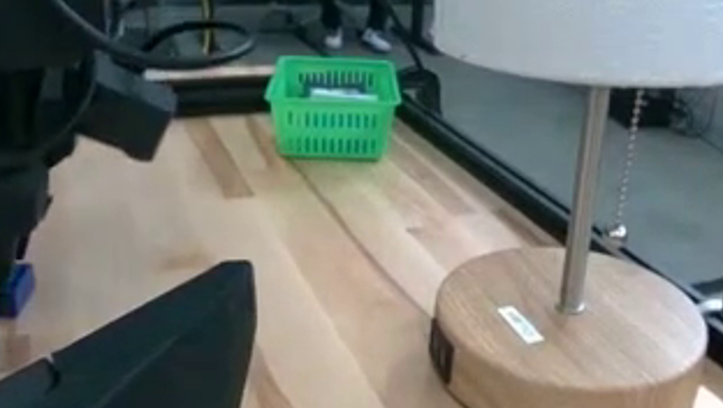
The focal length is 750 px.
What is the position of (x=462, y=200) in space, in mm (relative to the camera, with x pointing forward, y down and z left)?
(590, -3, -81)

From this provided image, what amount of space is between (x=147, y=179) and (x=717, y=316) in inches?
16.74

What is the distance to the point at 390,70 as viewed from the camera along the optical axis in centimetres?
71.8

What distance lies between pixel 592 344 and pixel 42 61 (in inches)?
10.63

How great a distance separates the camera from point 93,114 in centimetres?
39.5

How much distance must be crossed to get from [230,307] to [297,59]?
657mm

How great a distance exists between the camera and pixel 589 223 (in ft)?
1.204

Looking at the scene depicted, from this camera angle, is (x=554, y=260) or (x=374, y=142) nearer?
(x=554, y=260)

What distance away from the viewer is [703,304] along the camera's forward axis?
0.409 meters

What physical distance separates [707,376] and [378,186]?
0.304 meters

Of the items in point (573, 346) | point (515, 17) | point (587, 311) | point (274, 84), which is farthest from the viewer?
point (274, 84)

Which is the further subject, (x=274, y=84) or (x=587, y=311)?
(x=274, y=84)

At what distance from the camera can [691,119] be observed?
3.462m

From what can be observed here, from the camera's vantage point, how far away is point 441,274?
0.484m

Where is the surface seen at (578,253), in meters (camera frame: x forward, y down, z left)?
(0.373, 0.025, -0.110)

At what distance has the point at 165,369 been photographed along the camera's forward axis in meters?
0.081

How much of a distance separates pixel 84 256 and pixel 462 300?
0.818 feet

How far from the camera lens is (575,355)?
34.8cm

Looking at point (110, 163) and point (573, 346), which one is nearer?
point (573, 346)

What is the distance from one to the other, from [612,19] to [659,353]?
0.172 m

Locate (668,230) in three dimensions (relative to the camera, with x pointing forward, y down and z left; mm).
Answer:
(2529, 93, -1068)

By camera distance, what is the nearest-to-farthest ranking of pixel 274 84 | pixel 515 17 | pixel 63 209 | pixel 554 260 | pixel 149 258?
1. pixel 515 17
2. pixel 554 260
3. pixel 149 258
4. pixel 63 209
5. pixel 274 84

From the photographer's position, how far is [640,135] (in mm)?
3413
